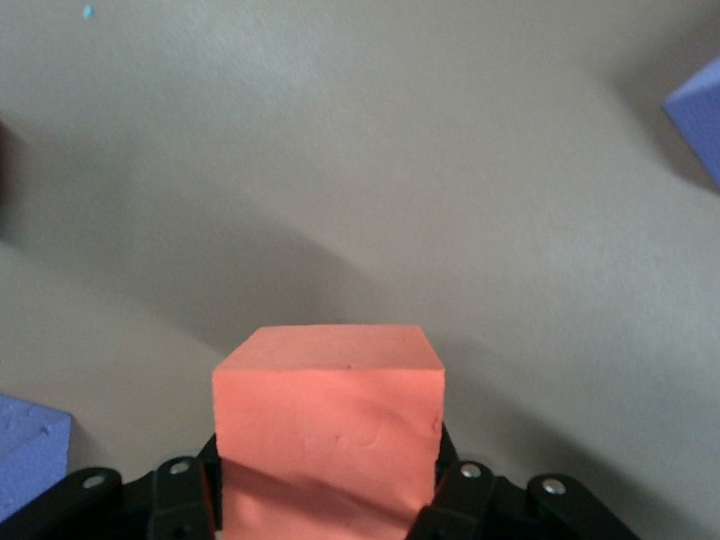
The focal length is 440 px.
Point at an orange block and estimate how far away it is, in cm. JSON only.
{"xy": [329, 411], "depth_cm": 11.4}
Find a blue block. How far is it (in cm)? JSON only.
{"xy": [34, 430], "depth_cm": 25.3}
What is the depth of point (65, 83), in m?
0.234
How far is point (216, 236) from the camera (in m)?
0.241
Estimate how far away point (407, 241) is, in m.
0.231
